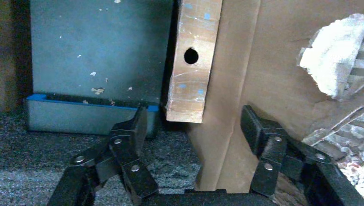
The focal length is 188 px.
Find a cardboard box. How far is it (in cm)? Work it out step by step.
Position in the image: (195, 65)
Edge pixels: (174, 57), (212, 62)
Apparent size = sqrt((212 - 174)**2 + (62 - 57)**2) = 38 px
True size ~ 4.2 cm
Distance = focal length * true size / apparent size = 188 * 4.2 / 38 = 20.8 cm
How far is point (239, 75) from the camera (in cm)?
16.5
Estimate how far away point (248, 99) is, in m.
0.154
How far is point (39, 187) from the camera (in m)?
0.165
